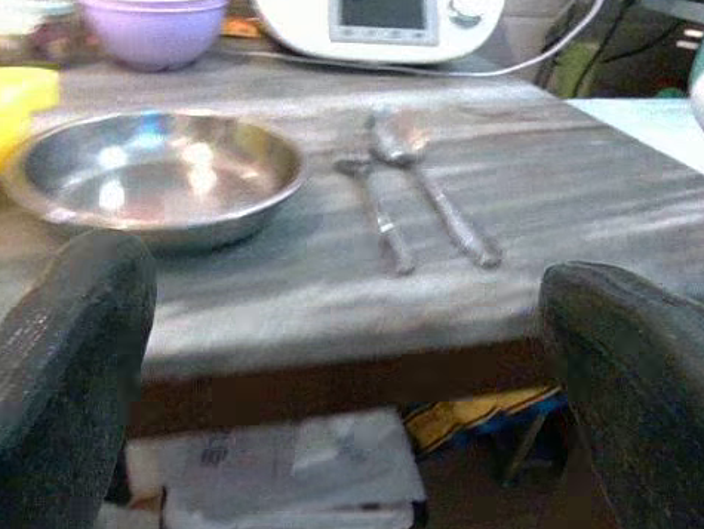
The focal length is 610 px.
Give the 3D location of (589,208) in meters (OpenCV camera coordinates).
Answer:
(0.150, -0.036, 0.391)

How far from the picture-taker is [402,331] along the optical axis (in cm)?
27.2

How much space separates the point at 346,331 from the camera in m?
0.27

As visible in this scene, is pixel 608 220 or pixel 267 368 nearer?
pixel 267 368

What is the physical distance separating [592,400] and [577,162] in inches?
16.00

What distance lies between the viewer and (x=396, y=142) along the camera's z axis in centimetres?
42.7

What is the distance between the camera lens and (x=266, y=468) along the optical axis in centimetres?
73.6

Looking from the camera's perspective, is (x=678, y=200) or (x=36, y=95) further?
(x=678, y=200)

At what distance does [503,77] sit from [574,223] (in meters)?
0.35

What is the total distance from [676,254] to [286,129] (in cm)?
27.3

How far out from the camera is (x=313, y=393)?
0.912ft

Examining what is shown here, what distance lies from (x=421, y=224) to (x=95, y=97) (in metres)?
0.31

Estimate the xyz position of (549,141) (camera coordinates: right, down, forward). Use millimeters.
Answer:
(159, -100, 494)

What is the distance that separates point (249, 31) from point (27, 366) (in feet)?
2.32

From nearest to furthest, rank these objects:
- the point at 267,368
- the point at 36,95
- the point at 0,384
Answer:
the point at 0,384
the point at 267,368
the point at 36,95

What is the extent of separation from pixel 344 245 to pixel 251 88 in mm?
286

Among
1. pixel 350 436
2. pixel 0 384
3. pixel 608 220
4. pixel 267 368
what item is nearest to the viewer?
pixel 0 384

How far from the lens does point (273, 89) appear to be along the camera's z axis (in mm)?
546

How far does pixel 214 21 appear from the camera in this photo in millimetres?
559

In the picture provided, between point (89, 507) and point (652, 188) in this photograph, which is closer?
point (89, 507)

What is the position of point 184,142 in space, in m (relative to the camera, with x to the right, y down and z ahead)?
(-0.105, -0.076, 0.368)

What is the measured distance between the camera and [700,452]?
6.7cm

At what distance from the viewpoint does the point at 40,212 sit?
0.27 m
